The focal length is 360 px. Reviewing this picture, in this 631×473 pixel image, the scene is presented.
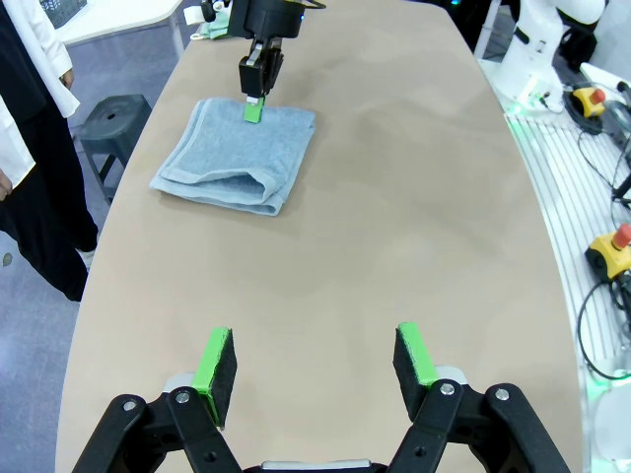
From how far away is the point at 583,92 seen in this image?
736 millimetres

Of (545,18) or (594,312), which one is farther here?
(545,18)

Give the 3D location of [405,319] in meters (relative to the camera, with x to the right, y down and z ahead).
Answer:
(0.096, 0.081, 0.364)

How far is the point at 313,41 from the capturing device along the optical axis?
632mm

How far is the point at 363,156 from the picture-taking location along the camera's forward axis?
0.476 m

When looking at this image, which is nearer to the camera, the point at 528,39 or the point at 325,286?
the point at 325,286

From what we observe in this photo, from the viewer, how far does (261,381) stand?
0.331 metres

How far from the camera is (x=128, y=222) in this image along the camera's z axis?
422mm

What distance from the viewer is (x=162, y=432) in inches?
3.44

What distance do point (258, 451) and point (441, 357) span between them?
20.6 centimetres

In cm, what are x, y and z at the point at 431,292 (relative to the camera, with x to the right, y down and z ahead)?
(12.9, 5.5, 38.0)

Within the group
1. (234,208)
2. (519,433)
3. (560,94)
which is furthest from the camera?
(560,94)

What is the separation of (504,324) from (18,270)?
1.955m

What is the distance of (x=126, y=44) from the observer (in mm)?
2296

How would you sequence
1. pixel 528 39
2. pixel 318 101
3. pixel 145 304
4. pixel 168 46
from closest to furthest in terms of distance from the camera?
pixel 145 304 → pixel 318 101 → pixel 528 39 → pixel 168 46

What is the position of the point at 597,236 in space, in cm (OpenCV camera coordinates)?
(54.0, -1.1, 53.0)

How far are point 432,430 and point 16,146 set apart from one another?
2.960 feet

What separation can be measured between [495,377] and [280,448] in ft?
0.765

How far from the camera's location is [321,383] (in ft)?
1.086

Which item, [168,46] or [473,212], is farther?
[168,46]

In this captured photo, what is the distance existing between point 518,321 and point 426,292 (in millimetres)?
119

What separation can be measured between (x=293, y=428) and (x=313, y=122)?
39.6cm

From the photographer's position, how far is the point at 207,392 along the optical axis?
3.84 inches
